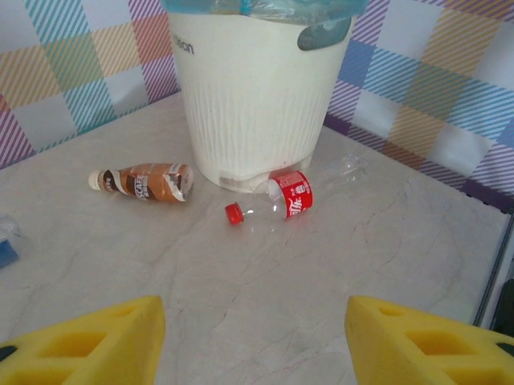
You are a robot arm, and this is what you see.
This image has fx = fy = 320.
How far forward until the jaws are level with the brown bottle? About 365 millimeters.
The brown bottle is to the right of the end effector, true? Yes or no? No.
